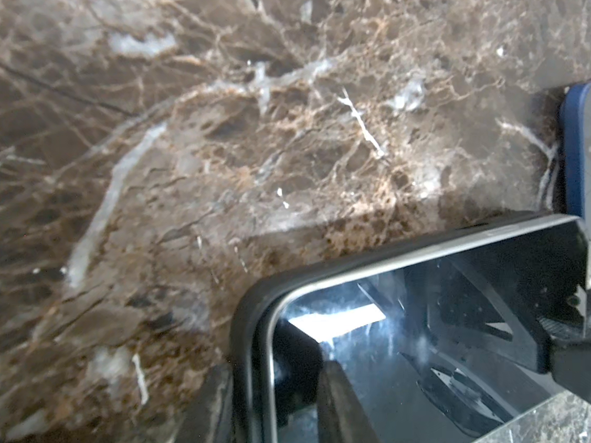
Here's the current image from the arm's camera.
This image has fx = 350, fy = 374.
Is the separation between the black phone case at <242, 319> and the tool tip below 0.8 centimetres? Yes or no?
no

